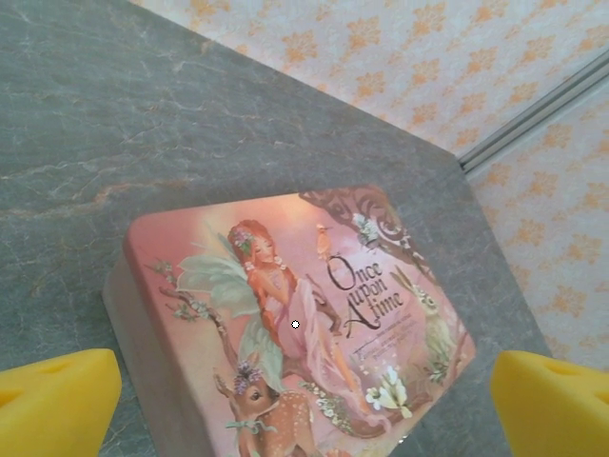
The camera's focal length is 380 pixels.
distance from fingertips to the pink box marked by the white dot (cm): 13.3
